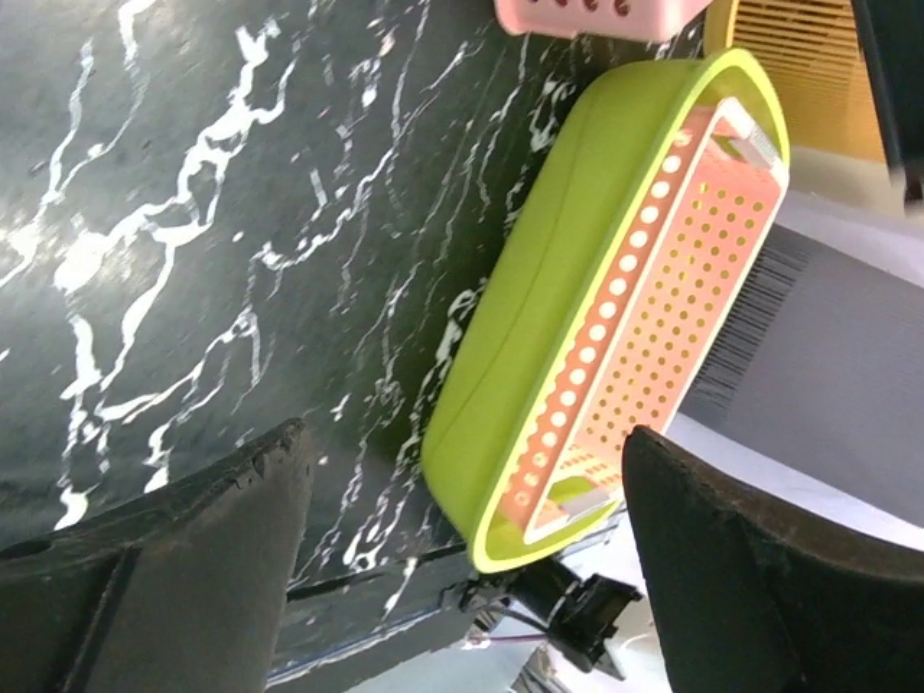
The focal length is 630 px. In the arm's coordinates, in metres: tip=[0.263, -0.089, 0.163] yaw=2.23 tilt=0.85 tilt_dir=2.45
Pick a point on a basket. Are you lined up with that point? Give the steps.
Basket: pixel (663, 179)
Going straight down, the gripper lands at: (163, 222)
Error right in the picture ≈ 0.240 m
Error up in the picture ≈ -0.044 m (measured parallel to the ground, though from here the point appears above the landing spot)
Picture right, in the arm's axes = (cos(yaw), sin(yaw)) = (cos(2.23), sin(2.23)) = (-0.612, 0.790)
Picture up, in the arm's axes = (-sin(yaw), cos(yaw)) = (-0.790, -0.612)
Move = error right × picture right + error up × picture up = 0.240 × (-0.612, 0.790) + (-0.044) × (-0.790, -0.612) = (-0.112, 0.217) m
New position = tip + move = (0.263, -0.089) + (-0.112, 0.217) = (0.151, 0.128) m
Length of the move = √((-0.112)² + 0.217²) = 0.244 m
Lined up (within 0.02 m)? 0.244 ≥ 0.02, so no
